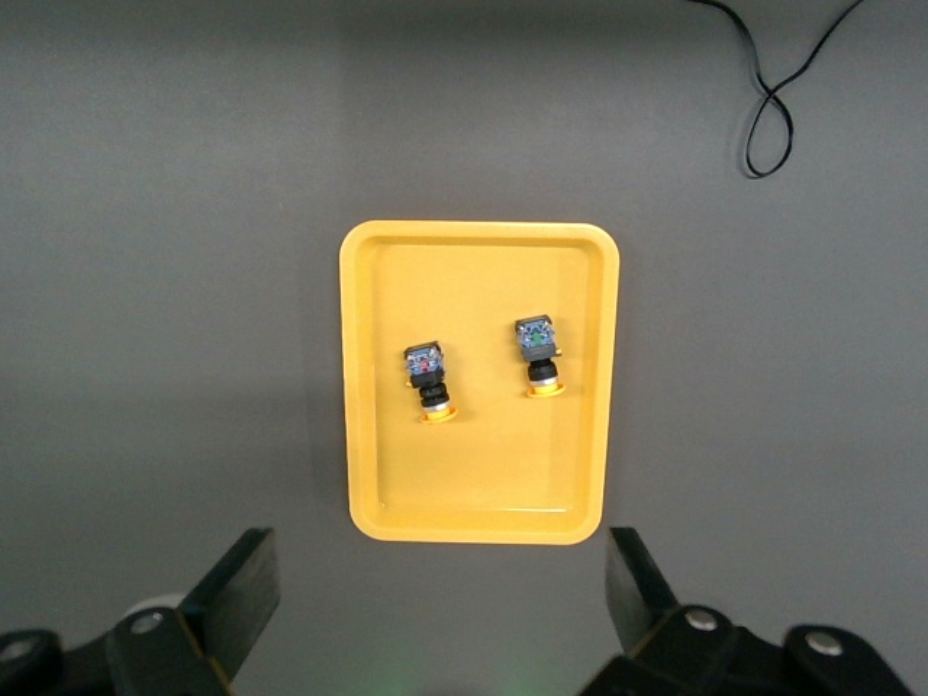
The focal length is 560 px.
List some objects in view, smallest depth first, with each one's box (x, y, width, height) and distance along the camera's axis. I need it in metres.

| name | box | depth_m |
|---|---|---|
| small black electronic component | [515, 315, 51, 82] | 0.546 |
| small black electronic component | [405, 341, 52, 82] | 0.551 |
| yellow plastic tray | [341, 220, 278, 324] | 0.605 |

